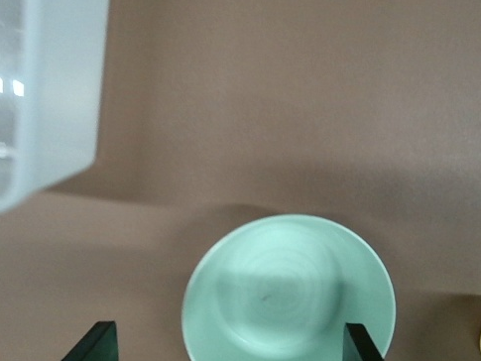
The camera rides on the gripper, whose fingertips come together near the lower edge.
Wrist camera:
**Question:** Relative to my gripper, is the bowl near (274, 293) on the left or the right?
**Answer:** right

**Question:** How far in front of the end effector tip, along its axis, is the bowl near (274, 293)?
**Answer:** approximately 9.1 cm

